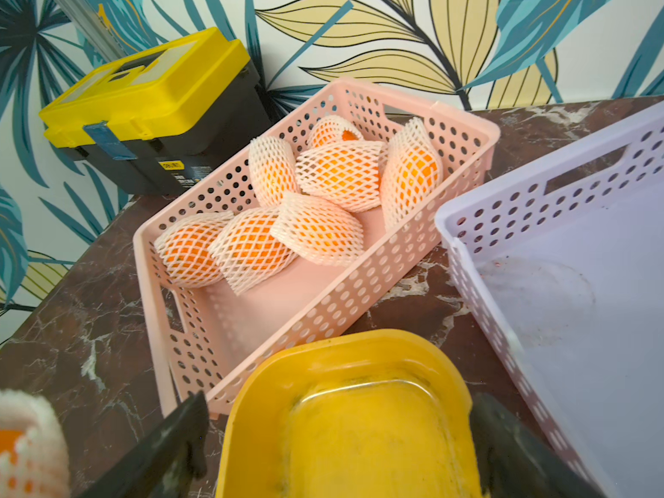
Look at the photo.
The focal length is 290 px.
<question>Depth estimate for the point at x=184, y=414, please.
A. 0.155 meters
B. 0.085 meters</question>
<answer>B</answer>
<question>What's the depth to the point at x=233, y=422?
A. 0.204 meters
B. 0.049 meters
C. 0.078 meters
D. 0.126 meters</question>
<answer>A</answer>
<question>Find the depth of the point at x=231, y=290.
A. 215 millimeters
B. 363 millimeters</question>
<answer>B</answer>
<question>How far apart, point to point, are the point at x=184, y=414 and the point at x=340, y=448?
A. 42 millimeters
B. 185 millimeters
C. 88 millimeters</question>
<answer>B</answer>
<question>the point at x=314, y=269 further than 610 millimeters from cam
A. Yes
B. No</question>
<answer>B</answer>
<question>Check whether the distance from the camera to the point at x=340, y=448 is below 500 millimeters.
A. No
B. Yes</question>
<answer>B</answer>
